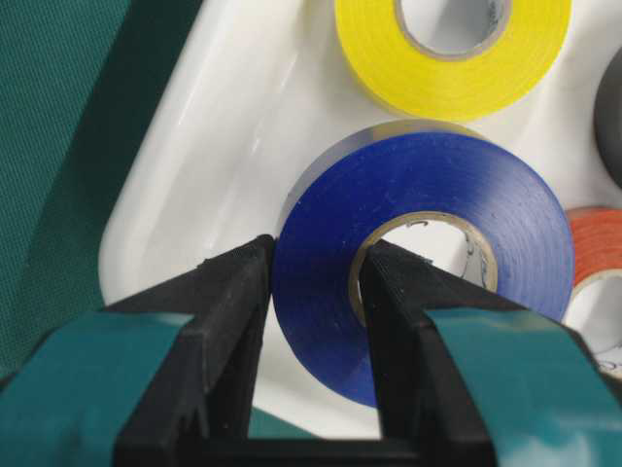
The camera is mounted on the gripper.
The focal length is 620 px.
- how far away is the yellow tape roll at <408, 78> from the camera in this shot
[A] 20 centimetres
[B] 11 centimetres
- [A] 20 centimetres
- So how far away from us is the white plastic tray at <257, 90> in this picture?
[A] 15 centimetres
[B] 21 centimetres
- [B] 21 centimetres
